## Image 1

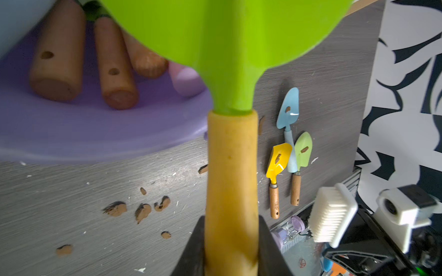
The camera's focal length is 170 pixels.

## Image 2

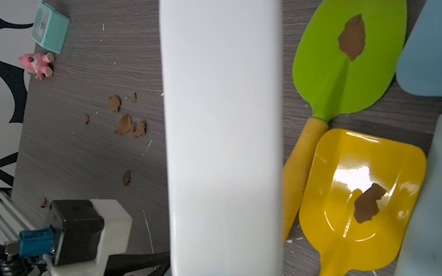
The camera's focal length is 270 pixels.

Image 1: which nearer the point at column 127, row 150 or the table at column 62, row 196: point at column 127, row 150
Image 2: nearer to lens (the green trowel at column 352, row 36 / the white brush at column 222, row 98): white brush
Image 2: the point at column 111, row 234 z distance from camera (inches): 6.8
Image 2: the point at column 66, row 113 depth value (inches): 18.4
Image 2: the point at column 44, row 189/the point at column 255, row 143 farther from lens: point at column 44, row 189
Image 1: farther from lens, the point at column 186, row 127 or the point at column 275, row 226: point at column 275, row 226
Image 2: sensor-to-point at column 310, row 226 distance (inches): 7.9
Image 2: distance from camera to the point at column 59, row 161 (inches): 18.2
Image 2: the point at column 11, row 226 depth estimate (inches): 21.3
